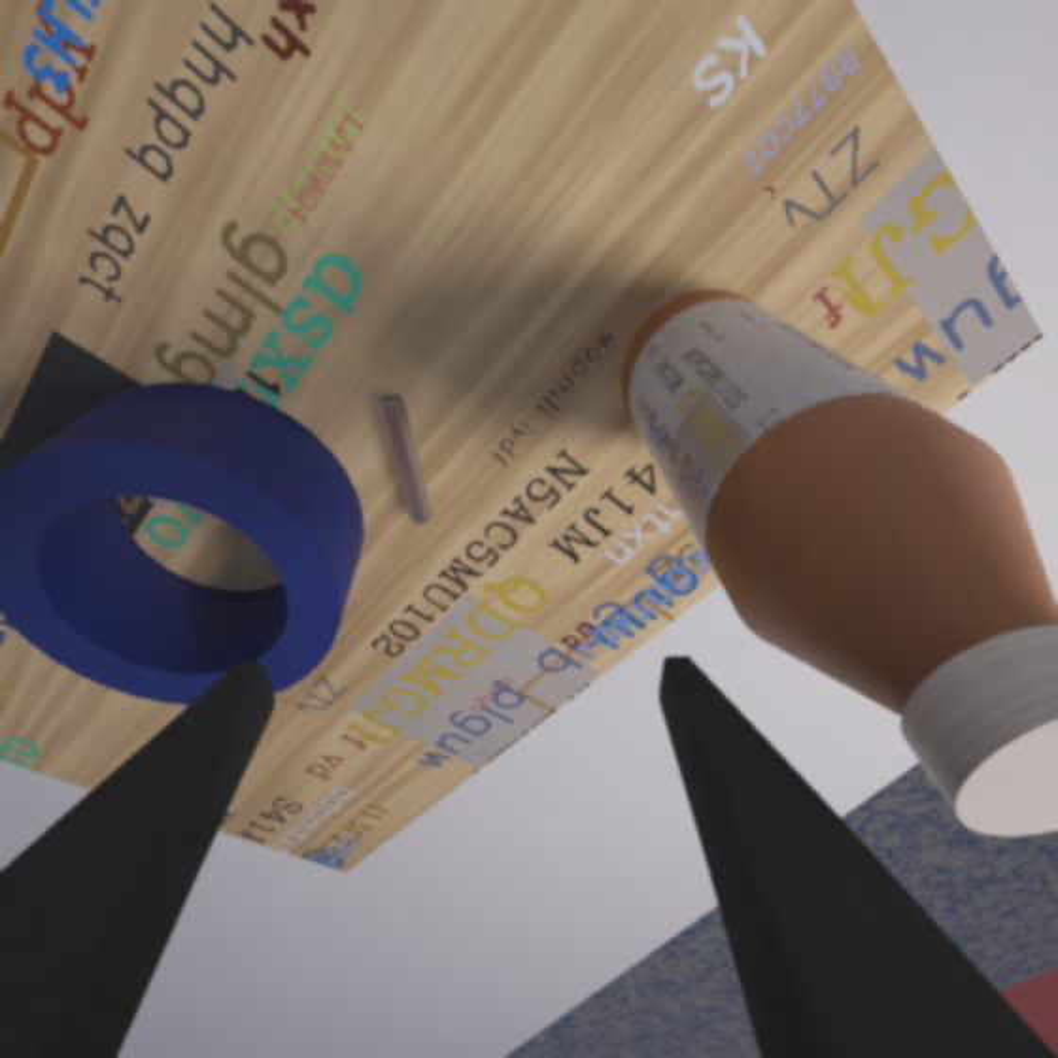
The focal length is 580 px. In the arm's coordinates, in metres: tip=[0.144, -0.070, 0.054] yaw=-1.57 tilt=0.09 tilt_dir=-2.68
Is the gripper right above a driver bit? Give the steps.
Driver bit: pixel (405, 458)
Spot straight below the gripper: (473, 437)
Offset right in the image ≈ -0.025 m
Offset up in the image ≈ -0.004 m
Image right, in the arm's axes = (cos(yaw), sin(yaw)) = (cos(-1.57), sin(-1.57)) = (0.001, -1.000)
Image up, in the arm's axes = (-sin(yaw), cos(yaw)) = (1.000, 0.001)
Move = offset right · image right + offset up · image up = -0.025 · (0.001, -1.000) + (-0.004) · (1.000, 0.001) = (-0.004, 0.025) m
Target = tip + move = (0.144, -0.070) + (-0.004, 0.025) = (0.140, -0.045) m
Distance to move = √((-0.004)² + 0.025²) = 0.025 m
Lined up (within 0.02 m)? 0.025 ≥ 0.02, so no
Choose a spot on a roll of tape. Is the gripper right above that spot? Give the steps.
Roll of tape: pixel (144, 603)
Spot straight below the gripper: (473, 437)
Offset right in the image ≈ -0.130 m
Offset up in the image ≈ -0.057 m
Image right, in the arm's axes = (cos(yaw), sin(yaw)) = (cos(-1.57), sin(-1.57)) = (0.001, -1.000)
Image up, in the arm's axes = (-sin(yaw), cos(yaw)) = (1.000, 0.001)
Move = offset right · image right + offset up · image up = -0.130 · (0.001, -1.000) + (-0.057) · (1.000, 0.001) = (-0.057, 0.130) m
Target = tip + move = (0.144, -0.070) + (-0.057, 0.130) = (0.087, 0.060) m
Distance to move = √((-0.057)² + 0.130²) = 0.142 m
Lined up (within 0.02 m)? 0.142 ≥ 0.02, so no
